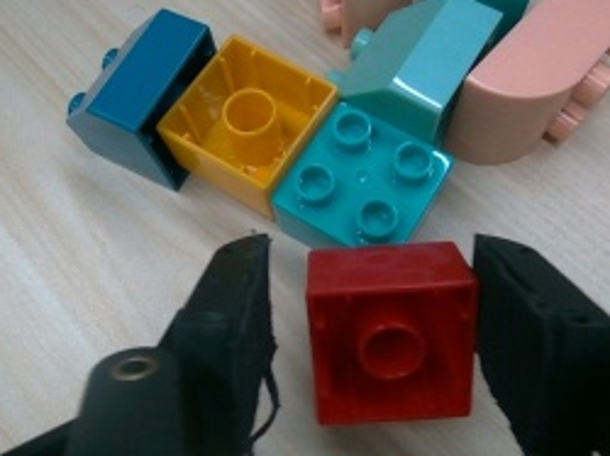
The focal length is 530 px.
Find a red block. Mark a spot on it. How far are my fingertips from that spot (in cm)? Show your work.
Where the fingertips would meet: pixel (368, 272), depth ≈ 11.2 cm
Red block: pixel (389, 293), depth ≈ 8.6 cm
Ahead = object depth - fingertip depth = 8.6 - 11.2 = -2.6 cm
Right of the fingertips ≈ 0.1 cm
Down from the fingertips ≈ 0.2 cm
Total distance = √(ahead² + right² + down²) = √((-2.6)² + 0.1² + 0.2²) = 2.6 cm
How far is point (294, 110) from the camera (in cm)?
13.9
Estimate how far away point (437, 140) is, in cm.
13.0
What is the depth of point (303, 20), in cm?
16.2
